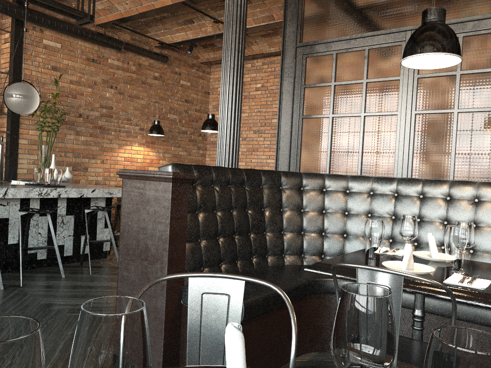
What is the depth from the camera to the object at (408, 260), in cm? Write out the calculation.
Opposite edges: (405, 244), (433, 271)
Real size across the line of sight ≈ 18.3 cm
Size in the image = sqrt((433 - 405)^2 + (271 - 244)^2) = 39 px
Focal length ≈ 430 px
Distance = focal length * real size / size in the image = 430 * 18.3 / 39 = 201.8 cm
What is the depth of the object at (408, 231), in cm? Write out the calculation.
Opposite edges: (408, 214), (408, 243)
Real size across the line of sight ≈ 14.8 cm
Size in the image = 243 - 214 = 29 px
Distance = focal length * real size / size in the image = 430 * 14.8 / 29 = 219.4 cm
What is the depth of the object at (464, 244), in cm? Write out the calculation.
Opposite edges: (463, 221), (463, 275)
Real size across the line of sight ≈ 24.9 cm
Size in the image = 275 - 221 = 54 px
Distance = focal length * real size / size in the image = 430 * 24.9 / 54 = 198.3 cm
